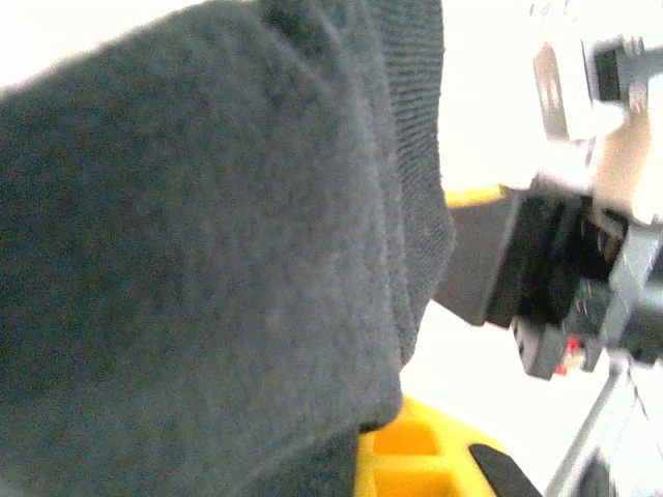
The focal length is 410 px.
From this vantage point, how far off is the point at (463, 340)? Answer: 14.7 inches
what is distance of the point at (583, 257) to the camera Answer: 6.1 inches
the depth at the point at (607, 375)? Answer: 22.3 inches
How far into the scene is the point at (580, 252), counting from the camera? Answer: 6.2 inches
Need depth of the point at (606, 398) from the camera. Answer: 21.5 inches
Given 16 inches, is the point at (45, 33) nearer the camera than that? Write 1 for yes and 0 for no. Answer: 1
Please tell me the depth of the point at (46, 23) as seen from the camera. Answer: 8.3 inches
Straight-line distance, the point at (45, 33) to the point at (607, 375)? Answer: 28.0 inches
